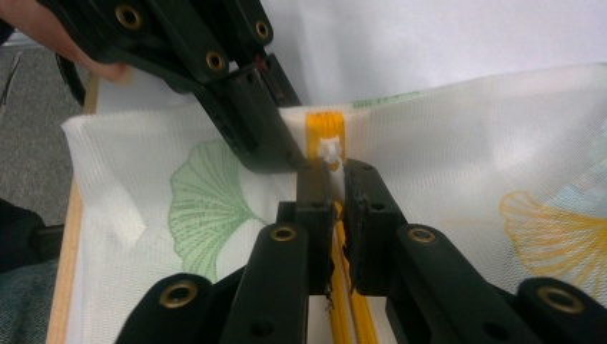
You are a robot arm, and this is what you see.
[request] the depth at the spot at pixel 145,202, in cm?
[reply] Maybe 11.4cm.
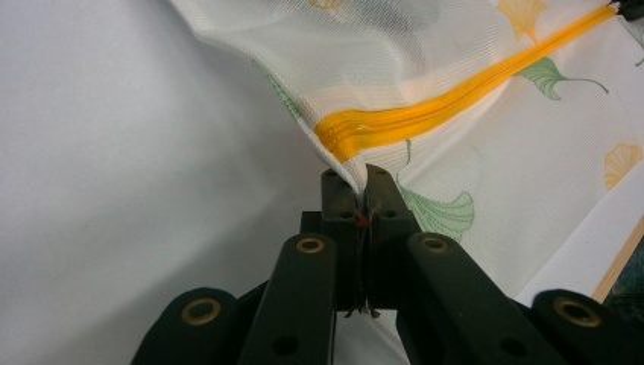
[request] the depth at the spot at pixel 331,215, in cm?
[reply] Maybe 8.2cm.
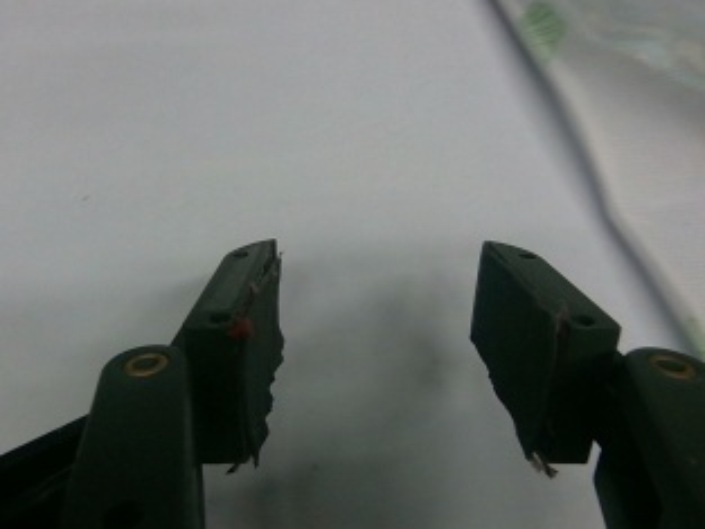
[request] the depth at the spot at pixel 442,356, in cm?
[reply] Maybe 12.2cm.
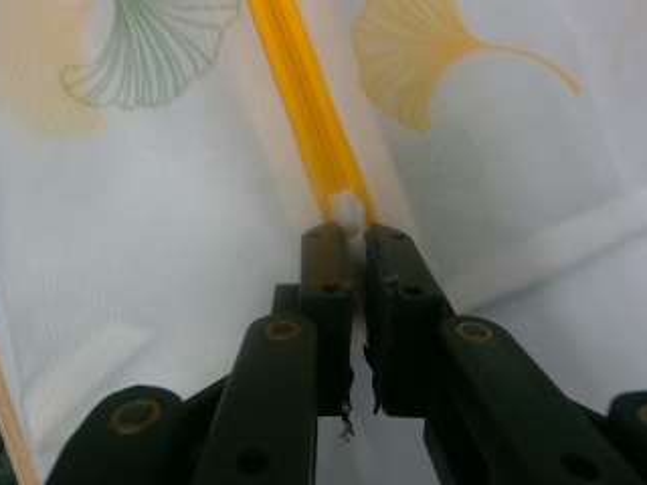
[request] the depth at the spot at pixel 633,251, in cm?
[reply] Maybe 13.1cm.
